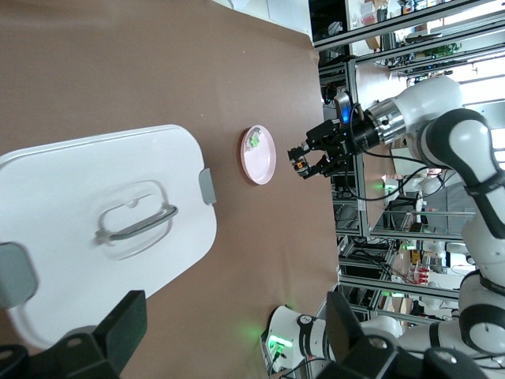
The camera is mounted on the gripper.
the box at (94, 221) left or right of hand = Left.
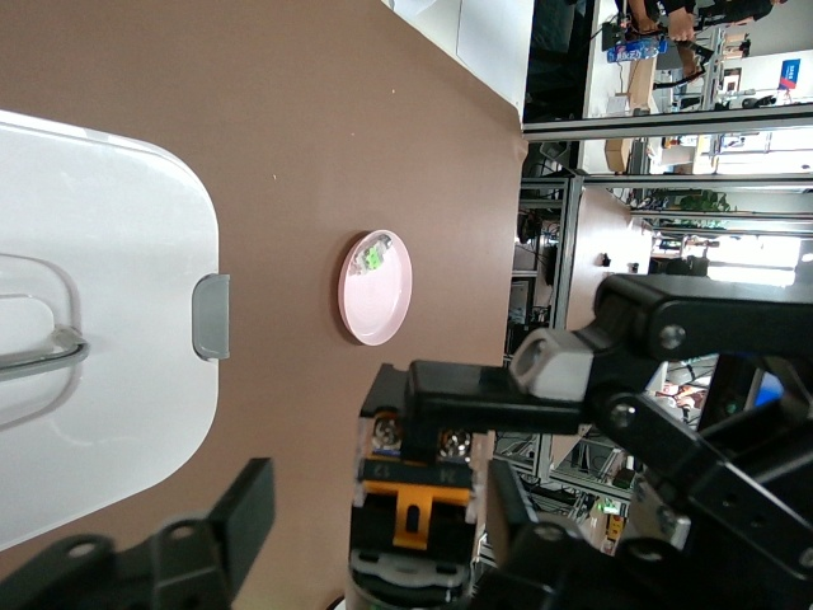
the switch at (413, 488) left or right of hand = Right.
